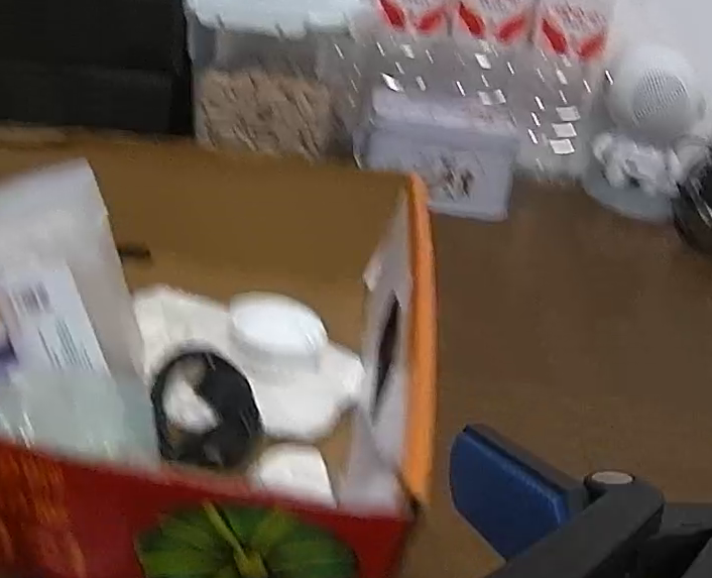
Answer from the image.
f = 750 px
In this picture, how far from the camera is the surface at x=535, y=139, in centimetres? I'd estimate 58.1 cm.
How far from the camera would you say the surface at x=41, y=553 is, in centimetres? Looks like 19.3 cm.
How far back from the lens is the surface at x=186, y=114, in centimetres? Roughly 53.8 cm.
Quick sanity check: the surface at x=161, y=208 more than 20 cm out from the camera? yes
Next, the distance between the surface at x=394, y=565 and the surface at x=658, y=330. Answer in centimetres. 28.8 cm
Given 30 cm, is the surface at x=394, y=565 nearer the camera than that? yes
